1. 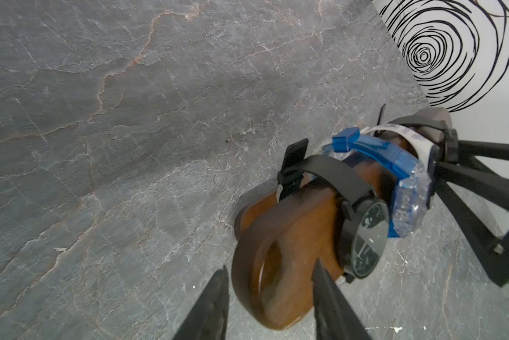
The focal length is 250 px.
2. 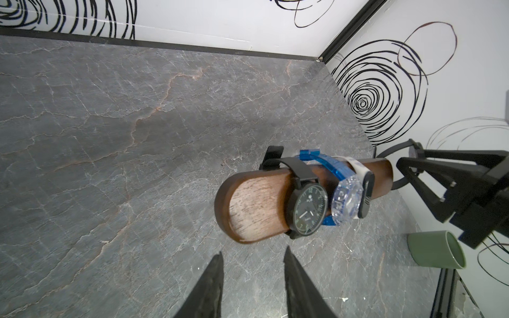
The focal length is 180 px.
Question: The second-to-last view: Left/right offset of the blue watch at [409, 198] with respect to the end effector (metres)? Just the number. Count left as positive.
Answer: -0.083

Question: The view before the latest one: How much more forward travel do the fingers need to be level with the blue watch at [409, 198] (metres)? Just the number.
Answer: 0.053

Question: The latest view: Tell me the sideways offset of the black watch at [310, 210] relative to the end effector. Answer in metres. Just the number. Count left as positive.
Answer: -0.045

